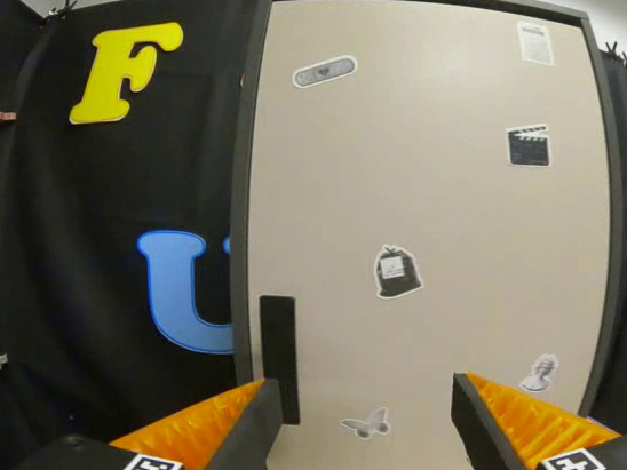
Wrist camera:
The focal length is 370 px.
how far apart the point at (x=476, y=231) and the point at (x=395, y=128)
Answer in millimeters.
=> The distance is about 129 mm.
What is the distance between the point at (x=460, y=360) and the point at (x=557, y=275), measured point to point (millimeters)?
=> It's about 134 mm.
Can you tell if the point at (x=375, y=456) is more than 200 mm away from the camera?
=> Yes.
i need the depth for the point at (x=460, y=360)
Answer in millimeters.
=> Roughly 317 mm.
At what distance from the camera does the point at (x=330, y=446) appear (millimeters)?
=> About 336 mm from the camera.
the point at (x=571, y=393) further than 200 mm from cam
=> Yes.
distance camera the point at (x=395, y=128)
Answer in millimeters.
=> It's about 317 mm away.
